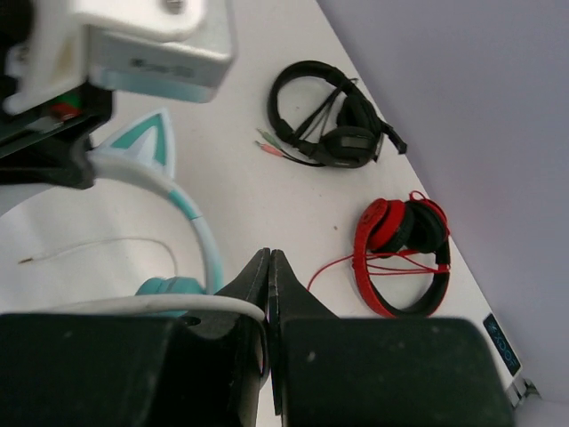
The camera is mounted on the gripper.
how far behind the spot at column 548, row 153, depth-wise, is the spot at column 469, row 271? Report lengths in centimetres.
16.8 cm

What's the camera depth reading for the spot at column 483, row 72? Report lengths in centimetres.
49.2 cm

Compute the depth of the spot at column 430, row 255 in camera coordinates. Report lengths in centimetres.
58.7 cm

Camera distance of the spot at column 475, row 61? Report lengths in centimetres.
49.4 cm

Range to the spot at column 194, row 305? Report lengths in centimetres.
8.3 cm

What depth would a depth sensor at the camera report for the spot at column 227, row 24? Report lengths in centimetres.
10.4 cm

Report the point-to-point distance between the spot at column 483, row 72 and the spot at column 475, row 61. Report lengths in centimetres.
1.9 cm

